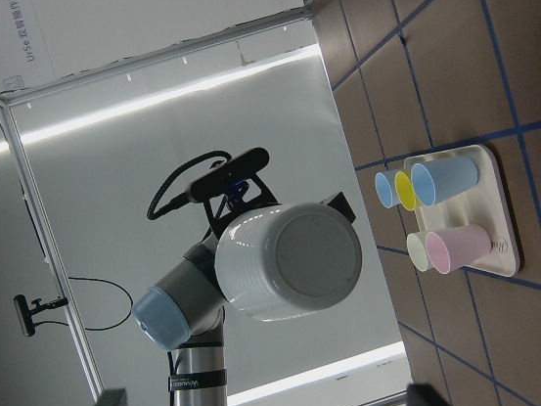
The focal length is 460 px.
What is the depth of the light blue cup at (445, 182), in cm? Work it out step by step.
Real span ≈ 6.6 cm
Endpoints: (441, 158), (449, 197)
Span in pixels = sqrt((449 - 441)^2 + (197 - 158)^2) = 40 px
Depth = focal length * real span / span in pixels = 460 * 6.6 / 40 = 75.9 cm
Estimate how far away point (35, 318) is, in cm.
138.0
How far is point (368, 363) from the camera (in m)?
2.611
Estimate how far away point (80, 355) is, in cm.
137.5
